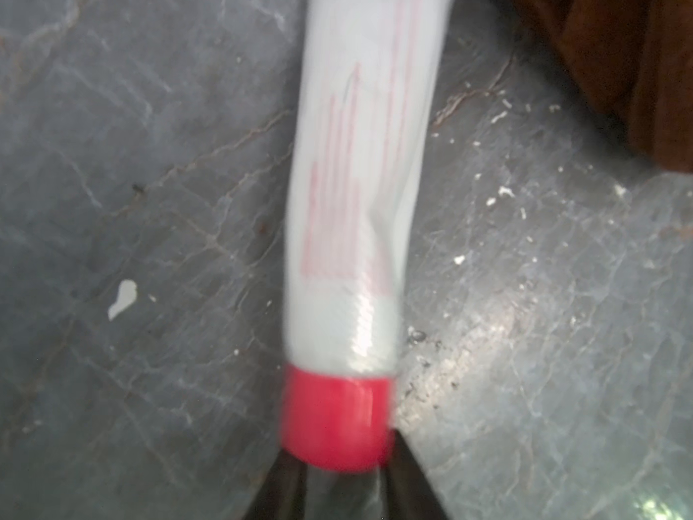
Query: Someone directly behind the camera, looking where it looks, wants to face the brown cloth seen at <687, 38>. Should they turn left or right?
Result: Right
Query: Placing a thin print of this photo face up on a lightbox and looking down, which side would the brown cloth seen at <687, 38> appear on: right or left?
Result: Right
